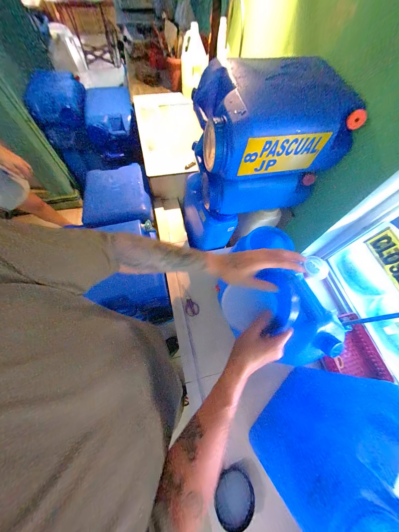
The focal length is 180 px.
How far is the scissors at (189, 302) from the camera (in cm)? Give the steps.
Edges: (183, 286), (193, 317)
Physical span across the line of sight ~ 14.0 cm
Apparent span = sqrt((193 - 183)**2 + (317 - 286)**2) = 33 px
Depth = focal length * physical span / apparent span = 180 * 14.0 / 33 = 76.4 cm
